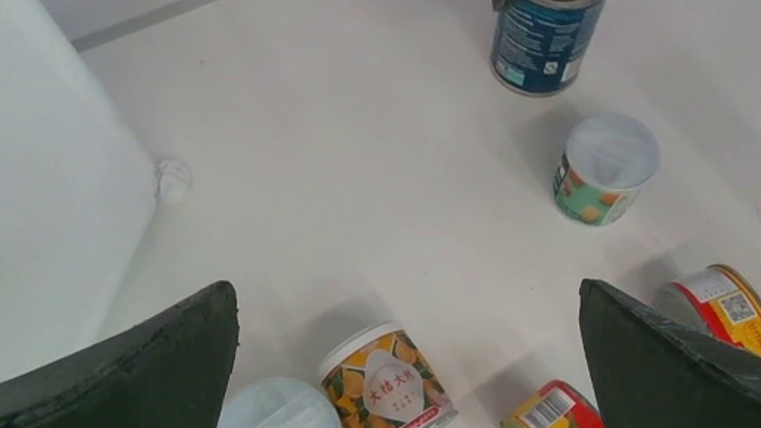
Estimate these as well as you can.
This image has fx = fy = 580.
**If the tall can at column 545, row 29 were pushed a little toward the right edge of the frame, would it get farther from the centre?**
Yes.

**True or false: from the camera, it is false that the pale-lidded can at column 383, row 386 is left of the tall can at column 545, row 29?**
False.

